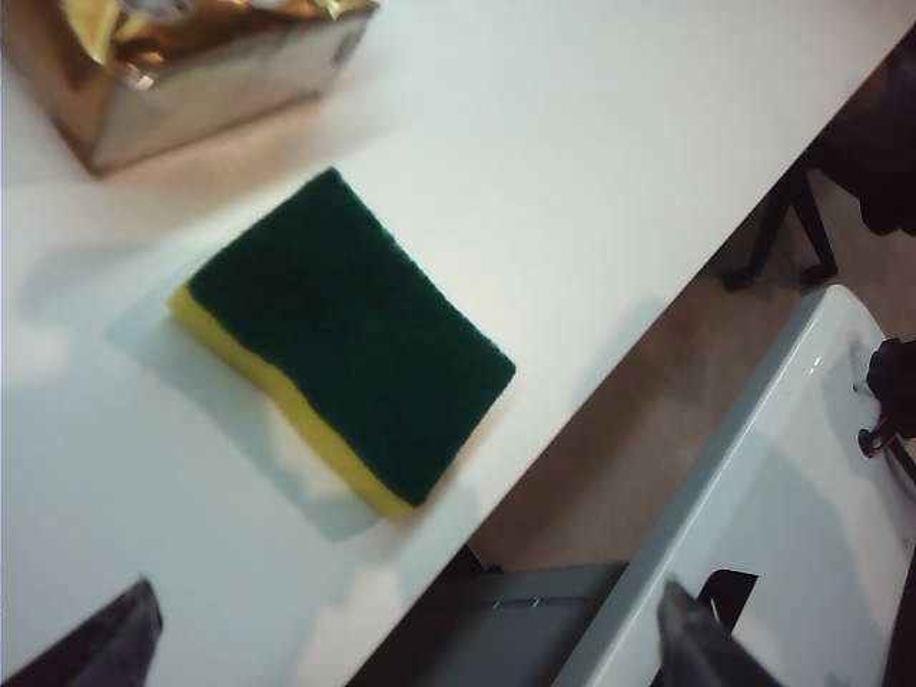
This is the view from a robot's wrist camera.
Tell me how wide the sponge is. I need it in cm. Answer in a sentence. -> The span of the sponge from edge to edge is 6.9 cm.
